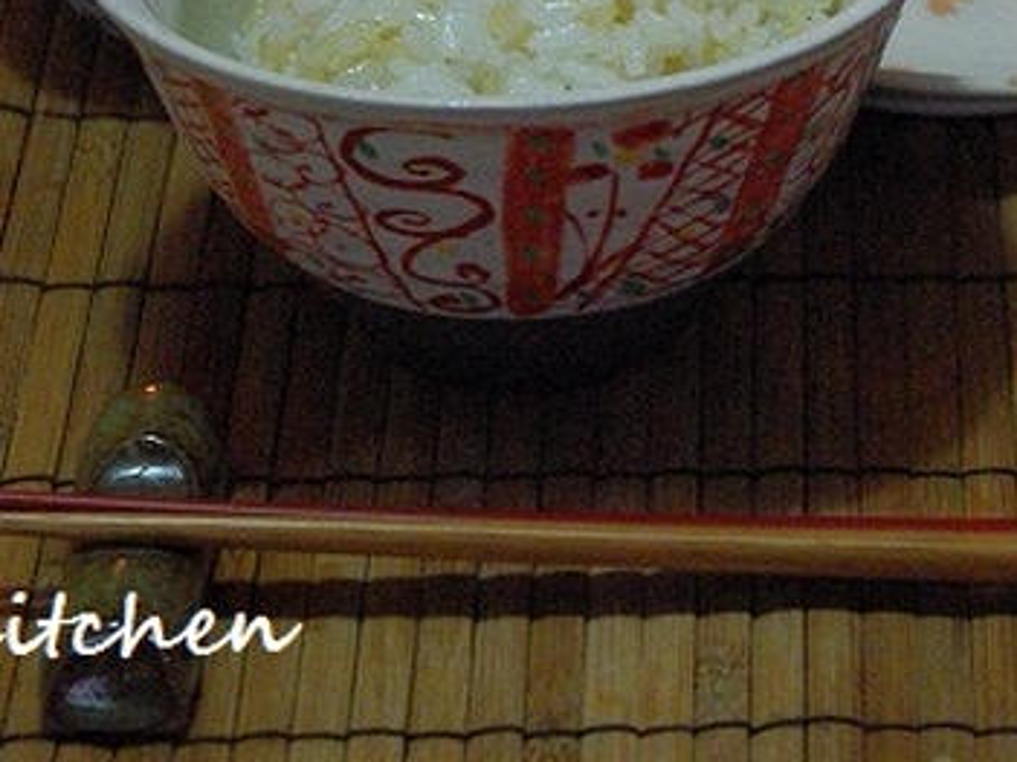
The range from the camera to the chopstick rest at pixel x=134, y=569 is 60.1 cm.
The range from the camera to the surface at x=33, y=291 is 66.2 cm.
The range from the camera to the surface at x=740, y=94 is 60.0 cm.
The range from the camera to the surface at x=693, y=152 is 60.4 cm.
